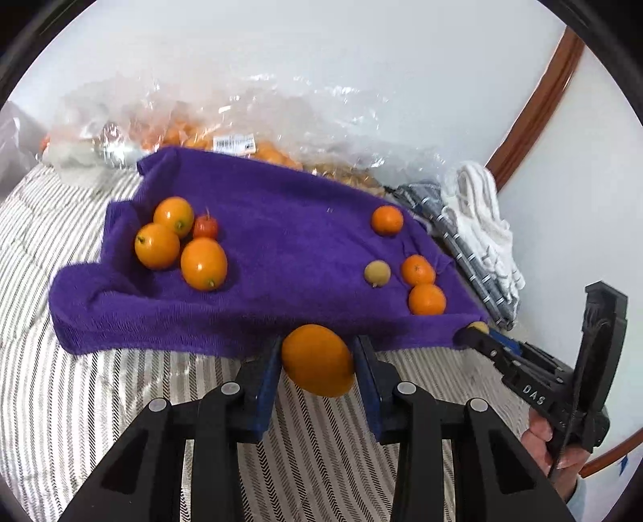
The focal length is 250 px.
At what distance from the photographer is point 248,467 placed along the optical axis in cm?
9.6

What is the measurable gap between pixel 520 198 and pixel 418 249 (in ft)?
1.597

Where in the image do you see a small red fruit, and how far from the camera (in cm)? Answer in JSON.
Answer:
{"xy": [206, 227], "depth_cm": 17.1}

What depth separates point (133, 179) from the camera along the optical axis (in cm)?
20.0

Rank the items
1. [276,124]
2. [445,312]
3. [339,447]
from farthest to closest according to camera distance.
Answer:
[276,124], [445,312], [339,447]

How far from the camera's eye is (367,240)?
286 millimetres

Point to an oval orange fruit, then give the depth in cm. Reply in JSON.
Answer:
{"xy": [318, 360], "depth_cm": 10.6}

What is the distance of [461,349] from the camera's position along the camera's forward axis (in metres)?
0.234

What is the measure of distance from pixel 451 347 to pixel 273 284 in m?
0.194

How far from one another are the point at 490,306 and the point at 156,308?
1.382 feet

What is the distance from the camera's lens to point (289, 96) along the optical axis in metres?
0.300

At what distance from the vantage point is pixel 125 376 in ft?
0.318

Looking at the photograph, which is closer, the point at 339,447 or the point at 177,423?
the point at 177,423

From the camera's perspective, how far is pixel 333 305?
0.649 feet

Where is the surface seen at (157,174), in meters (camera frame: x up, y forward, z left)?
(0.091, 0.168, 0.141)

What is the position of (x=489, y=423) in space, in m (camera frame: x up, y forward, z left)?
(-0.046, 0.054, -0.054)

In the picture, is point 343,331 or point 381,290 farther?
point 381,290

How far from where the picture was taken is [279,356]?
0.106 meters

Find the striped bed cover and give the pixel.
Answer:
(80, 401)

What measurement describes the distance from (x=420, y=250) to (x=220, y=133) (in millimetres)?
313

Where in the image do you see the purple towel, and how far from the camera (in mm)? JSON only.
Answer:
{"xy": [281, 225], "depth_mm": 240}
